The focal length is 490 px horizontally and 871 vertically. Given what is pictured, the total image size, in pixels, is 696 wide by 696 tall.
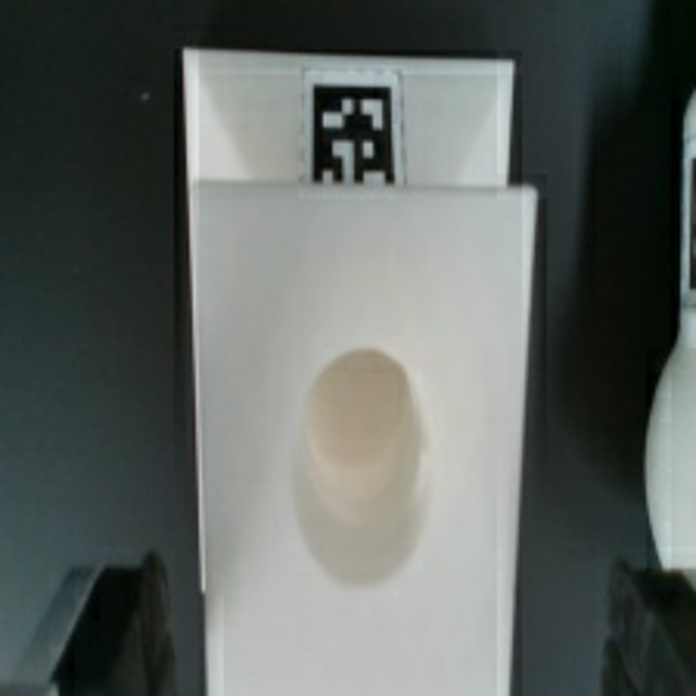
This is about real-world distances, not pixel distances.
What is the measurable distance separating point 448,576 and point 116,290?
10.5 centimetres

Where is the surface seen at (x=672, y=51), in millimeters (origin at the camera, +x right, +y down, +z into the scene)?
(92, -47, 141)

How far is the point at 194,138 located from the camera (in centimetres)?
13.5

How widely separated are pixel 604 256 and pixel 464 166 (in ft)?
0.15

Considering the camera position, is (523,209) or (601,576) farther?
(601,576)

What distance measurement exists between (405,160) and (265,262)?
0.07 metres

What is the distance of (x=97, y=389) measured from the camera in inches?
5.68

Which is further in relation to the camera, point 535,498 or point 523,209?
point 535,498

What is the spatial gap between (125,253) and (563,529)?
141 millimetres

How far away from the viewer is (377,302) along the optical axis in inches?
3.14

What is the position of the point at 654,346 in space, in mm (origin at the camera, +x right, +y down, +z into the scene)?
(93, 1, 152)

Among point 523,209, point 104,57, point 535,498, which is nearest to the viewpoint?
point 523,209

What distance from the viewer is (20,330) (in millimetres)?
141

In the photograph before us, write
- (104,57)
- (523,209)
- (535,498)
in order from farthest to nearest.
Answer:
(535,498) → (104,57) → (523,209)

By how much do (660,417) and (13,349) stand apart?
0.18 metres

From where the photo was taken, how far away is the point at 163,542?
0.496 ft

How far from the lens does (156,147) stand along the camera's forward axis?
0.14m

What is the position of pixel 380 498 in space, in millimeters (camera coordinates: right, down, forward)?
(6, 18, 101)

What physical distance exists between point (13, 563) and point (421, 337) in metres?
0.14

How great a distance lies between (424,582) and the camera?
8.6cm

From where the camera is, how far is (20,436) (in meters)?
0.14

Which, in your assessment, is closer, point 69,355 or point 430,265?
point 430,265

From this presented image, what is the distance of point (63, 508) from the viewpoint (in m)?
0.15
